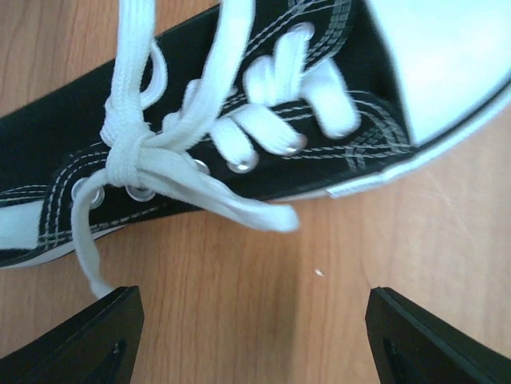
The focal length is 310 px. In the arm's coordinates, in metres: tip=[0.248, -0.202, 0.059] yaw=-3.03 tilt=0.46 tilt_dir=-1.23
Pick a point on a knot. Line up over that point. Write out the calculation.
Knot: pixel (121, 166)
Where the gripper would land: (266, 269)
Error right in the picture ≈ -0.036 m
Error up in the picture ≈ 0.042 m
Picture right, in the arm's axes = (cos(yaw), sin(yaw)) = (cos(-3.03), sin(-3.03)) = (-0.994, -0.111)
Picture up, in the arm's axes = (-sin(yaw), cos(yaw)) = (0.111, -0.994)
Move = error right × picture right + error up × picture up = -0.036 × (-0.994, -0.111) + 0.042 × (0.111, -0.994) = (0.040, -0.038) m
New position = tip + move = (0.248, -0.202) + (0.040, -0.038) = (0.288, -0.240) m
Distance to move = √(0.040² + (-0.038)²) = 0.055 m
Lined up before the move (within 0.02 m)? 0.055 ≥ 0.02, so no
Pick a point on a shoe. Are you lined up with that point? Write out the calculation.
Shoe: pixel (318, 98)
Where the gripper would land: (266, 269)
Error right in the picture ≈ 0.019 m
Error up in the picture ≈ 0.064 m
Picture right, in the arm's axes = (cos(yaw), sin(yaw)) = (cos(-3.03), sin(-3.03)) = (-0.994, -0.111)
Picture up, in the arm's axes = (-sin(yaw), cos(yaw)) = (0.111, -0.994)
Move = error right × picture right + error up × picture up = 0.019 × (-0.994, -0.111) + 0.064 × (0.111, -0.994) = (-0.012, -0.066) m
New position = tip + move = (0.248, -0.202) + (-0.012, -0.066) = (0.236, -0.268) m
Distance to move = √((-0.012)² + (-0.066)²) = 0.067 m
Lined up (within 0.02 m)? 0.067 ≥ 0.02, so no
